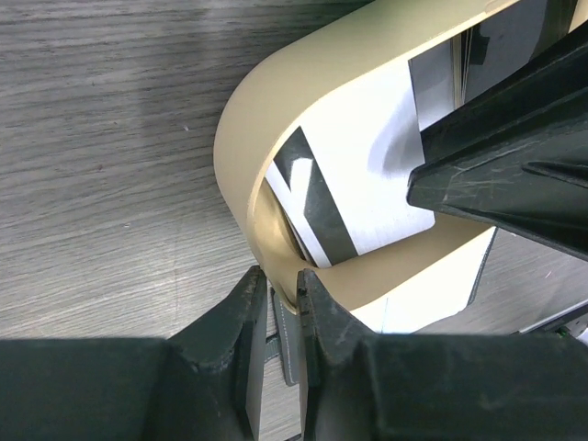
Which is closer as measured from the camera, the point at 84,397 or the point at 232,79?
the point at 84,397

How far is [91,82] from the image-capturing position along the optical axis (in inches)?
4.33

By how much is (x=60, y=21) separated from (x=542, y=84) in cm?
13.7

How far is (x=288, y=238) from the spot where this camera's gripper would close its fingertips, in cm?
1.9

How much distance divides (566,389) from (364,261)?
5.99 inches

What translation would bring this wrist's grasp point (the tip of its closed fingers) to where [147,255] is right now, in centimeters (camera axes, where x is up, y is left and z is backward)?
(0.5, 5.2, -0.6)

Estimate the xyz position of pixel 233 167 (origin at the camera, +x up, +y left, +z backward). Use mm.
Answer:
(16, 18, -122)

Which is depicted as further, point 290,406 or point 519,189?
point 290,406

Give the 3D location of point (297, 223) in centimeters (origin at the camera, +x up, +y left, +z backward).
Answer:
(-0.1, -0.1, -15.7)

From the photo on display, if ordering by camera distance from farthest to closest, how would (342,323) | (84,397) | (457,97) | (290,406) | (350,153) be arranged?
(290,406), (457,97), (350,153), (342,323), (84,397)

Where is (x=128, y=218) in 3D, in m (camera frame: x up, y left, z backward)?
(0.001, 0.060, -0.141)

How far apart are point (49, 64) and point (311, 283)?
9.4 centimetres

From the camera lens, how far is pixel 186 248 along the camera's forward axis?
0.531 ft

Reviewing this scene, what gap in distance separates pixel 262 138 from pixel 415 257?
106 mm

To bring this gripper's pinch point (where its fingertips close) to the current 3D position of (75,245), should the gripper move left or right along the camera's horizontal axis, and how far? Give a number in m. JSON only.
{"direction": "left", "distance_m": 0.072}

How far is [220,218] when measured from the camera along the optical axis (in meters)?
0.160

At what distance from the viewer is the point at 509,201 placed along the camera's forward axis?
0.406ft

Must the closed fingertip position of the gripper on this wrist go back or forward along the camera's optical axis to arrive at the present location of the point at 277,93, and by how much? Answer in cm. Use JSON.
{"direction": "back", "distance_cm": 3.7}

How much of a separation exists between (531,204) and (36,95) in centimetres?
14.7

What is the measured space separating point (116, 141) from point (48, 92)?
0.074 ft

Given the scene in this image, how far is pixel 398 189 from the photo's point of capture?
16.3cm

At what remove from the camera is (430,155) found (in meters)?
0.148

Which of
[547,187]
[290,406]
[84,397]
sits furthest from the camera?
[290,406]

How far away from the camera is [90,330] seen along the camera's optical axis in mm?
165

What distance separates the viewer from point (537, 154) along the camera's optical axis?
0.109m

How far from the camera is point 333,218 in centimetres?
16.1

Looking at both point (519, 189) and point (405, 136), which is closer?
point (519, 189)
